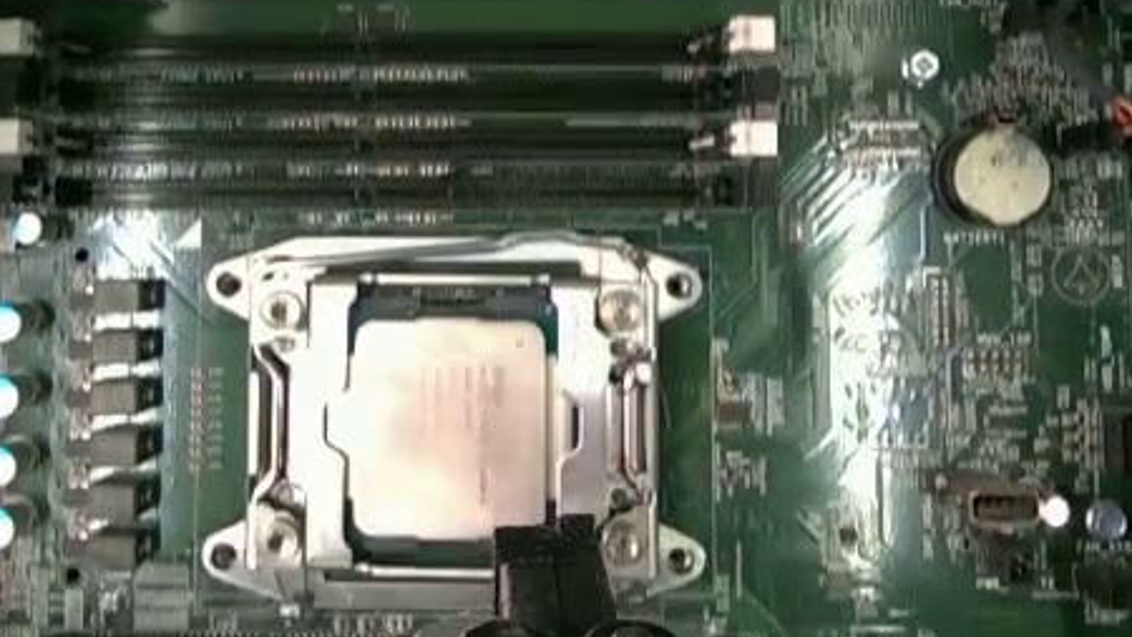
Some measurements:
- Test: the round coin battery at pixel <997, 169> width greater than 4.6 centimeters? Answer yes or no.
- no
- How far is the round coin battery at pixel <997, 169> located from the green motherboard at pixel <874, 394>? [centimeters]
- 5.3 centimeters
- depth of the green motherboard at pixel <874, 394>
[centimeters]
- 20.7 centimeters
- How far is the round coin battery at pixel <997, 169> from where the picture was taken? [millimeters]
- 204 millimeters
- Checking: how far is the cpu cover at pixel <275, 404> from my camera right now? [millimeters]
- 203 millimeters
